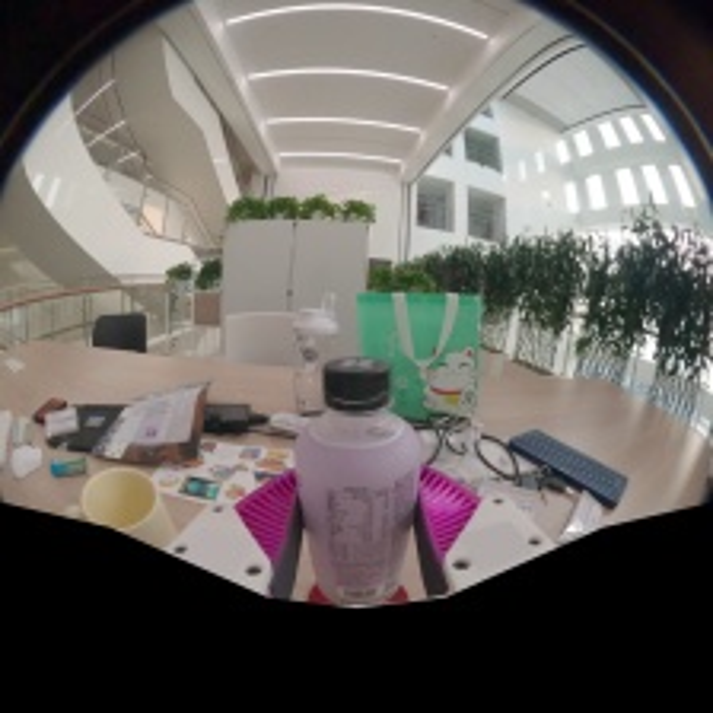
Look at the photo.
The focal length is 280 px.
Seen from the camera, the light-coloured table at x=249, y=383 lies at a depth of 0.69 m.
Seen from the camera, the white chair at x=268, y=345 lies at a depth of 0.95 m.
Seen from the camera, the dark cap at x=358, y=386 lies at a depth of 0.10 m.
